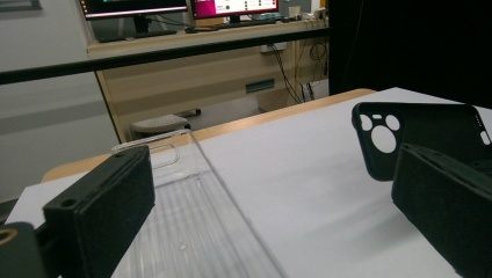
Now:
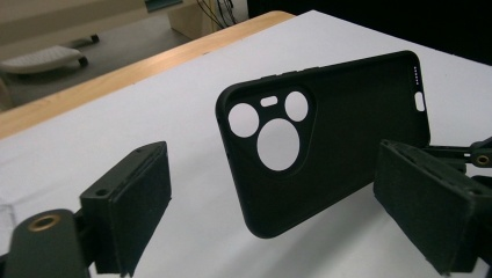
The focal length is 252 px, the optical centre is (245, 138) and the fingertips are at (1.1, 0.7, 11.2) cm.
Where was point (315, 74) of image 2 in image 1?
[403, 106]
